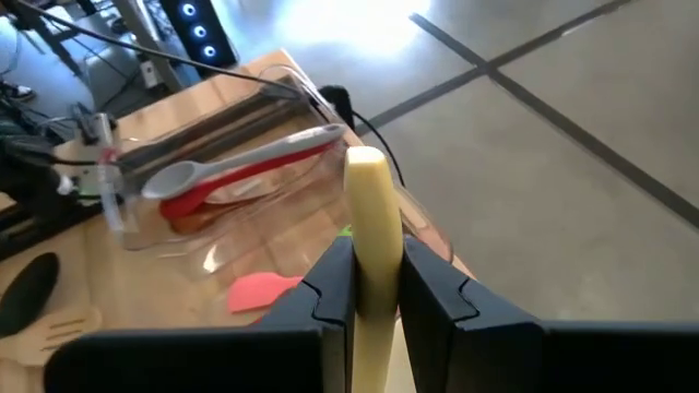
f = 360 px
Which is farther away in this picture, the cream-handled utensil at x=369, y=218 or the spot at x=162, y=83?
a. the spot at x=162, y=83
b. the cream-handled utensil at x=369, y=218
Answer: a. the spot at x=162, y=83
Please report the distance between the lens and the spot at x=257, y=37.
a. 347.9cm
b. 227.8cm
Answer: b. 227.8cm
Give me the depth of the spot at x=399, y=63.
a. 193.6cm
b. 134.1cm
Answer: a. 193.6cm
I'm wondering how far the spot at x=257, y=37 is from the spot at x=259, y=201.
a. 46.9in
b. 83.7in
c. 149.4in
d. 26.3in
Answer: b. 83.7in
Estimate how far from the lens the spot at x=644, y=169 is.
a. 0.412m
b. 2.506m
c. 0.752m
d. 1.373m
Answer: d. 1.373m
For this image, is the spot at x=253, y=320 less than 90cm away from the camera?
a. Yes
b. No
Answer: a. Yes
